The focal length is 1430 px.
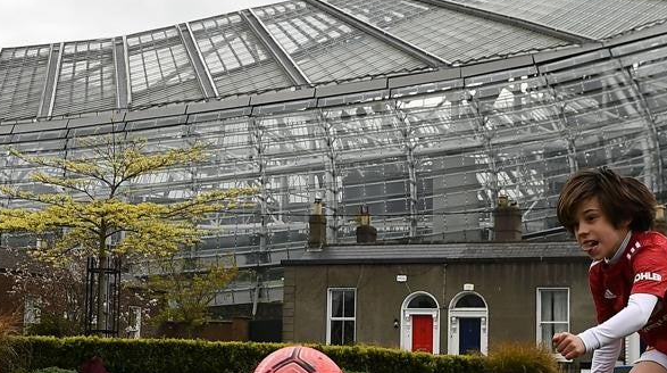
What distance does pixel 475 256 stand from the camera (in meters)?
38.4

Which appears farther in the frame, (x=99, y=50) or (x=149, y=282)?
(x=99, y=50)

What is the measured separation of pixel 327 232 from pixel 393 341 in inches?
283

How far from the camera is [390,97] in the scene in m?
46.8

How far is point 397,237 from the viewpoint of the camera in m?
44.3

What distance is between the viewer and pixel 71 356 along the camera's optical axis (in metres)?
20.2

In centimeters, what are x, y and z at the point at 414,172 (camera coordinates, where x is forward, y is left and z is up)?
(4491, -251, 45)

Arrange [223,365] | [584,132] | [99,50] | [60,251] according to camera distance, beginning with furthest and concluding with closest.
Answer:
[99,50], [584,132], [60,251], [223,365]

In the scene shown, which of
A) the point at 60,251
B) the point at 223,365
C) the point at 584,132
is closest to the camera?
the point at 223,365

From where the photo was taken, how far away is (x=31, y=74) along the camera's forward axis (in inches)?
2296

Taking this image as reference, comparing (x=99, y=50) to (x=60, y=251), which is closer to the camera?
(x=60, y=251)

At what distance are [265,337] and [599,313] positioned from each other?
36347mm

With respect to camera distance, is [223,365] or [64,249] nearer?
[223,365]

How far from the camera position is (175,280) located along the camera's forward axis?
41688 millimetres

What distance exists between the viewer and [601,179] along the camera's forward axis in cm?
770

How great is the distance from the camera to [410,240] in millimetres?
43704

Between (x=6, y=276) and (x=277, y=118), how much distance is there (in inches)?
412

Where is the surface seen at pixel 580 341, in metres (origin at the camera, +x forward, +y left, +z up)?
(6.97, -1.18, -0.74)

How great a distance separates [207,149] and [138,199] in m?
2.83

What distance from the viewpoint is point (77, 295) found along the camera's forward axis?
36.7 m

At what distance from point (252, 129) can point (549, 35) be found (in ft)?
34.3

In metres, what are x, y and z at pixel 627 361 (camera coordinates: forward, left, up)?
(36.09, -7.26, -4.30)

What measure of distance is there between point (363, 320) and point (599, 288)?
1220 inches
